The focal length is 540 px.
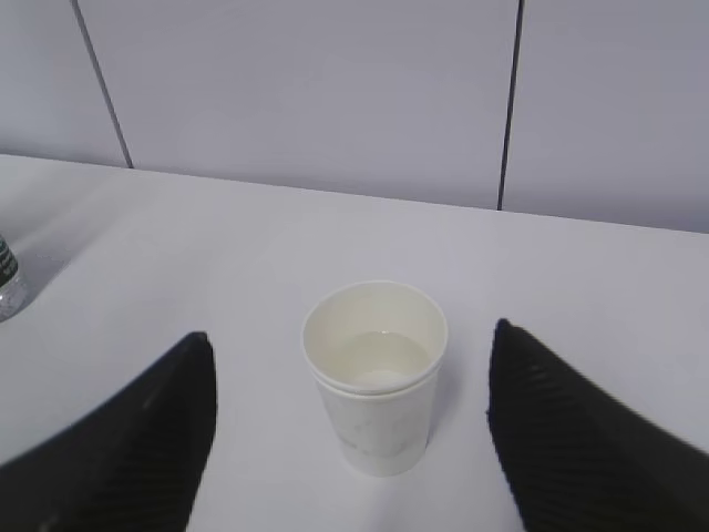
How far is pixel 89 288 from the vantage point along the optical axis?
446mm

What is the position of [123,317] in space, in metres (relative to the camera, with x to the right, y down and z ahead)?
(-0.177, 0.055, 0.416)

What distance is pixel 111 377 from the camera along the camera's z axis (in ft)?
1.216

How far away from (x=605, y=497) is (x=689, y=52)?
0.406 metres

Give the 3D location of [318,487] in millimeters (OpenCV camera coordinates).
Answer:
(-21, 131, 297)

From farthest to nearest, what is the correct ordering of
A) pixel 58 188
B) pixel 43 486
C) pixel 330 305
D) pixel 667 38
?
pixel 58 188 > pixel 667 38 > pixel 330 305 > pixel 43 486

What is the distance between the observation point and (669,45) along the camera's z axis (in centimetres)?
38.5

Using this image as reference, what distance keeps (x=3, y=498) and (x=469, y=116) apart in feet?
1.451

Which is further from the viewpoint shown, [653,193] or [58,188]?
[58,188]

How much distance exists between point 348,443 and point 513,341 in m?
0.200

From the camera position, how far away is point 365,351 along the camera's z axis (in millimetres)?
307

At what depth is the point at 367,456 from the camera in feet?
0.934

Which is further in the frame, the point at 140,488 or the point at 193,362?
the point at 193,362

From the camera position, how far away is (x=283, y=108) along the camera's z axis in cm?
51.2

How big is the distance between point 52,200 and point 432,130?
1.283ft

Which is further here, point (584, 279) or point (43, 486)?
point (584, 279)

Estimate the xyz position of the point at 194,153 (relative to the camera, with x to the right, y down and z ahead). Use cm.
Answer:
(-17.3, -9.8, 58.1)

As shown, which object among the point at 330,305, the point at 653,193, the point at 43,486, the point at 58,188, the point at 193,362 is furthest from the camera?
the point at 58,188

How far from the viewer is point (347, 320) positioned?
295 millimetres

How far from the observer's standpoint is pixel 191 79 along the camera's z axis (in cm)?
52.4

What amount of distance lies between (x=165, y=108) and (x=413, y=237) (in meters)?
0.293

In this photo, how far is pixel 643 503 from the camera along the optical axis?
0.067 meters

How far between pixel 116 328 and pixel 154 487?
14.01 inches
